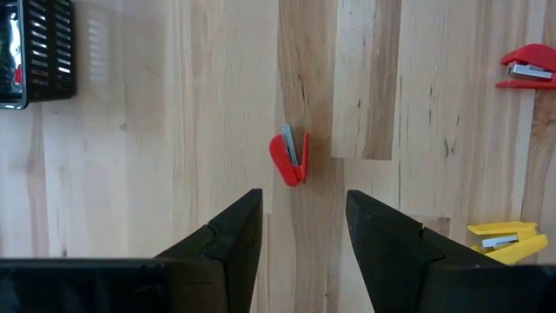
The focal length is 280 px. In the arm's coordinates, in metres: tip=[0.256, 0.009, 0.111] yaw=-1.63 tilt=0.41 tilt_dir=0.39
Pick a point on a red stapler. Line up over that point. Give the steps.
Red stapler: at (292, 169)
Going straight down, the gripper lands at: (320, 186)
Error right in the image ≈ -0.019 m
Error up in the image ≈ 0.013 m
Image right, in the arm's axes = (cos(yaw), sin(yaw)) = (cos(-1.63), sin(-1.63)) = (-0.059, -0.998)
Image up, in the arm's axes = (-sin(yaw), cos(yaw)) = (0.998, -0.059)
Move = error right * image right + error up * image up = -0.019 * (-0.059, -0.998) + 0.013 * (0.998, -0.059) = (0.014, 0.018) m
Goal = tip + move = (0.256, 0.009) + (0.014, 0.018) = (0.270, 0.027) m
Length of the move = sqrt(0.014^2 + 0.018^2) = 0.023 m
Lined up already (within 0.02 m)? 0.023 >= 0.02, so no
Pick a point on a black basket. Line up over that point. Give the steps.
Black basket: at (37, 55)
Going straight down, the gripper lands at: (320, 186)
Error right in the image ≈ -0.204 m
Error up in the image ≈ 0.099 m
Image right, in the arm's axes = (cos(yaw), sin(yaw)) = (cos(-1.63), sin(-1.63)) = (-0.059, -0.998)
Image up, in the arm's axes = (-sin(yaw), cos(yaw)) = (0.998, -0.059)
Move = error right * image right + error up * image up = -0.204 * (-0.059, -0.998) + 0.099 * (0.998, -0.059) = (0.111, 0.198) m
Goal = tip + move = (0.256, 0.009) + (0.111, 0.198) = (0.367, 0.207) m
Length of the move = sqrt(0.111^2 + 0.198^2) = 0.227 m
Lined up already (within 0.02 m)? 0.227 >= 0.02, so no
